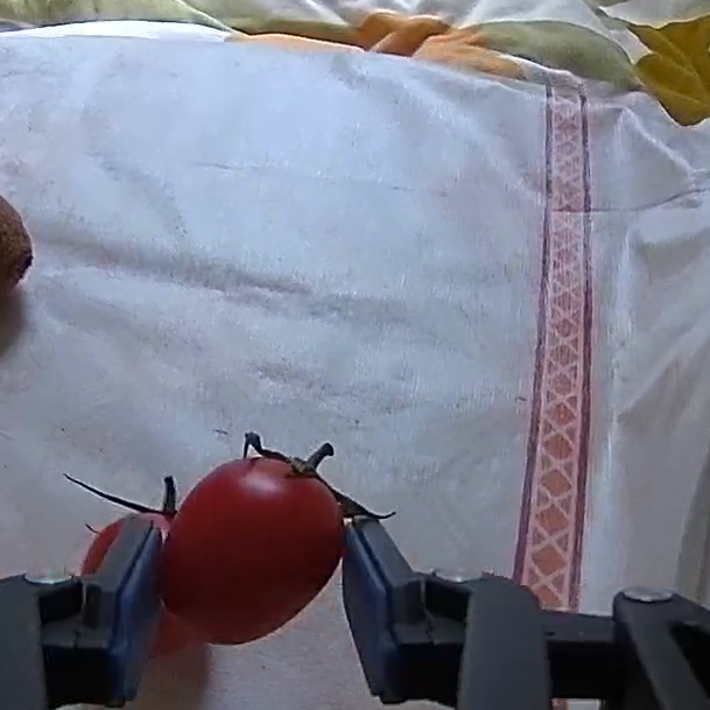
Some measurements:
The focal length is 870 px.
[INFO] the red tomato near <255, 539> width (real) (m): 0.033
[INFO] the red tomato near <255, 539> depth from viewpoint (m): 0.136
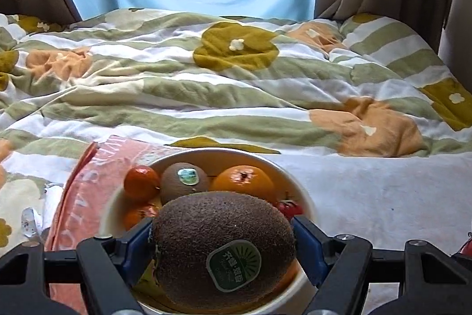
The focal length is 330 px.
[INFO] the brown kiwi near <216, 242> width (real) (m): 0.053
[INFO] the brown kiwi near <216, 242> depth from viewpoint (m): 0.114
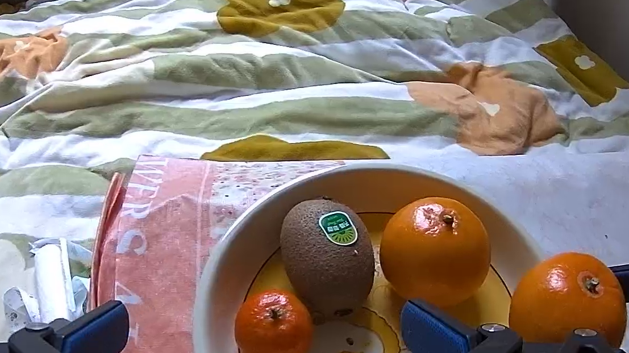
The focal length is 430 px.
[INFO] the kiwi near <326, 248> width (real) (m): 0.046
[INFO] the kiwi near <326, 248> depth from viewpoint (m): 0.208
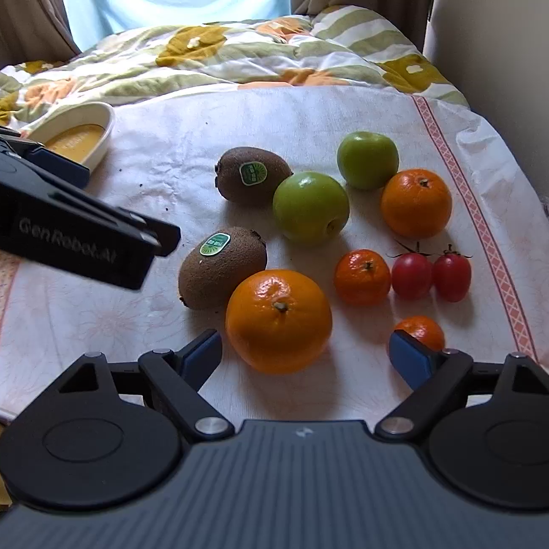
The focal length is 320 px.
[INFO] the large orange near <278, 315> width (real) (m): 0.059
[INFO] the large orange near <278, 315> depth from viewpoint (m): 0.161
